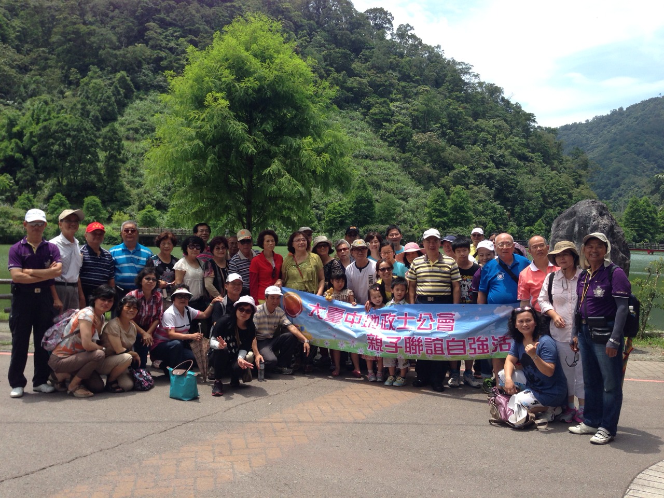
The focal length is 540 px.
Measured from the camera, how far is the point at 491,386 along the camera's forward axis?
6.68 metres

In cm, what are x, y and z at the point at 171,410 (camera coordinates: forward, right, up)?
(575, -170, -172)

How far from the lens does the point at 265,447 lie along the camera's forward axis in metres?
4.75

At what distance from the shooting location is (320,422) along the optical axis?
5.49m

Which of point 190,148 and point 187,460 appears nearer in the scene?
point 187,460

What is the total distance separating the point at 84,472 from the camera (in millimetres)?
4152

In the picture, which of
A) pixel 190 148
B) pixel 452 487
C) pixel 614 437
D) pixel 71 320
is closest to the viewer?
pixel 452 487

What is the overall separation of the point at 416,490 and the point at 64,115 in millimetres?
60816

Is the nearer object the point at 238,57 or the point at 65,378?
the point at 65,378

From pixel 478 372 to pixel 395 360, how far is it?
1194 millimetres

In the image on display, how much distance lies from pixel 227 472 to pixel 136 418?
172cm

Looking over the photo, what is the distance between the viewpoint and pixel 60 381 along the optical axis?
247 inches

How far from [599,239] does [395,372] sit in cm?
318

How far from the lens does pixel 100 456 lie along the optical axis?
176 inches

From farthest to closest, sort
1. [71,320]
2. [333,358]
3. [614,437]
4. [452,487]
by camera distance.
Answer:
[333,358]
[71,320]
[614,437]
[452,487]

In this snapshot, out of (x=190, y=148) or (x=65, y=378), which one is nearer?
(x=65, y=378)

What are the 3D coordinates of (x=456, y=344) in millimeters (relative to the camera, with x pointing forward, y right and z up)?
(6758, 1549, -1187)

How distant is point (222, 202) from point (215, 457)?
742 centimetres

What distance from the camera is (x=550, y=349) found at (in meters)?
5.48

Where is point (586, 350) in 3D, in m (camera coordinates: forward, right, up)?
(5.23, 2.46, -0.98)

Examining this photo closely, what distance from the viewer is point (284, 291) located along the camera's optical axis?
7852mm

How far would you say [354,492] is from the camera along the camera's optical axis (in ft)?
12.9

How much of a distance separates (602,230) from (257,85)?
22.9 feet
